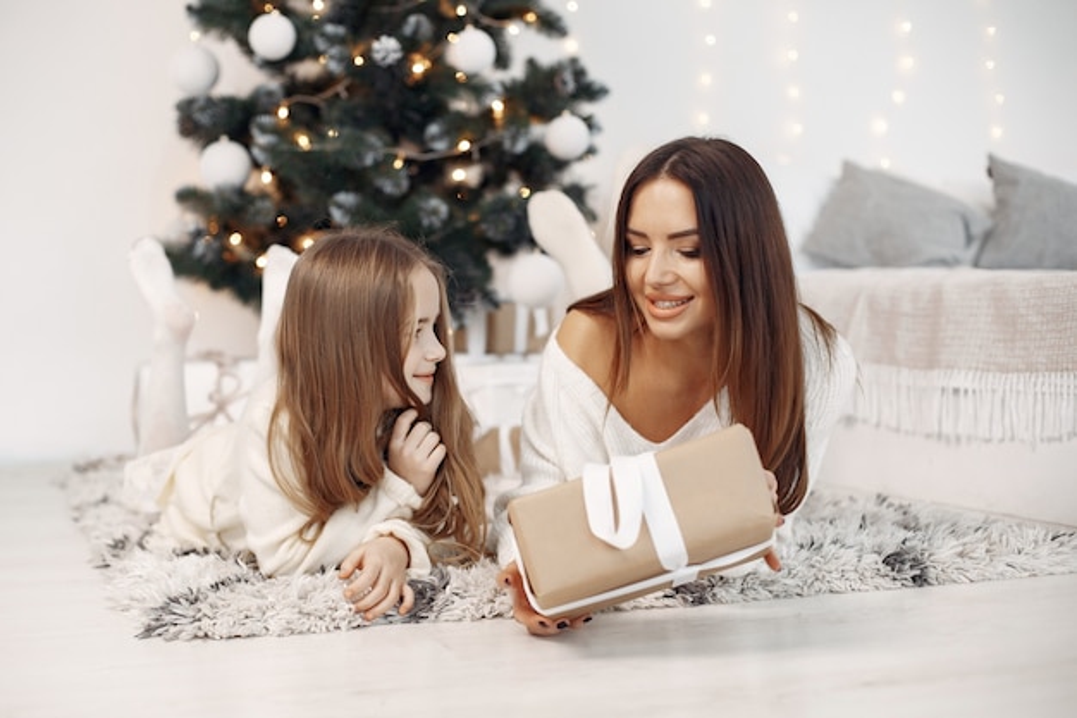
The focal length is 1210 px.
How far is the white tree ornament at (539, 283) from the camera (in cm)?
276.8
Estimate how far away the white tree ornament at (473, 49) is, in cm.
277.3
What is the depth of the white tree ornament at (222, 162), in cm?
281.4
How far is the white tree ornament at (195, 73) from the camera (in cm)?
285.4
